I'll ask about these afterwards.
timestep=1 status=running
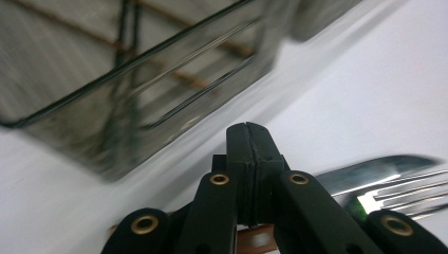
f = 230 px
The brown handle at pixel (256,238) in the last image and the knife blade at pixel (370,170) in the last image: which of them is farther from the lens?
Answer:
knife blade
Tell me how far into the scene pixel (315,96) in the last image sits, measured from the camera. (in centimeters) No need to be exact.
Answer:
17
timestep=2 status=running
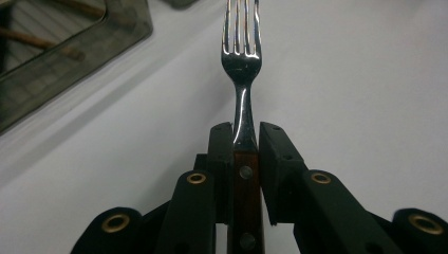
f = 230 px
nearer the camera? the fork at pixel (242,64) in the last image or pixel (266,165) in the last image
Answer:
pixel (266,165) in the last image
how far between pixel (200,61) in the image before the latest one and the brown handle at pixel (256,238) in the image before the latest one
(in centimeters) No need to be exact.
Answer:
13
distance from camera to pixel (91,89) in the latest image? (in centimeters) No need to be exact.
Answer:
16
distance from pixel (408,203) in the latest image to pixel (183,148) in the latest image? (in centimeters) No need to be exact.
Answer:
14
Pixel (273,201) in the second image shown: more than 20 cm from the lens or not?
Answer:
No.
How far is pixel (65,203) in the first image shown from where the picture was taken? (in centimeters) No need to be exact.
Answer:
13
